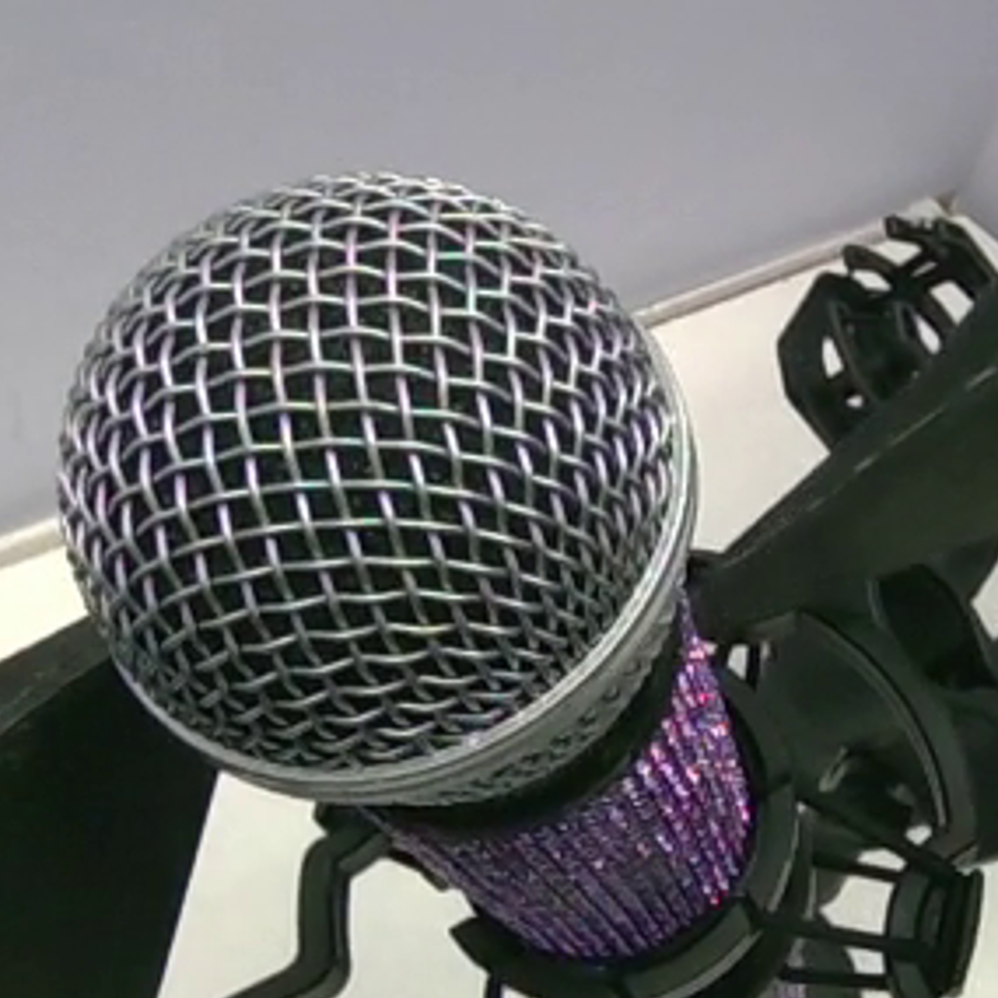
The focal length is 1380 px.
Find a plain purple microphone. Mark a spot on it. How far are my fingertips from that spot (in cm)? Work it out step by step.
Where the fingertips would meet: at (622, 602), depth: about 14.9 cm
Plain purple microphone: at (379, 456), depth: about 9.4 cm
Ahead = object depth - fingertip depth = 9.4 - 14.9 = -5.5 cm
Right of the fingertips: about -1.4 cm
Down from the fingertips: about -1.7 cm
Straight-line distance = sqrt(ahead^2 + right^2 + down^2) = sqrt((-5.5)^2 + (-1.4)^2 + (-1.7)^2) = 5.9 cm
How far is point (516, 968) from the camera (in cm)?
18.1
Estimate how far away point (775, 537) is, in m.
0.186
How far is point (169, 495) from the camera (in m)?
0.094
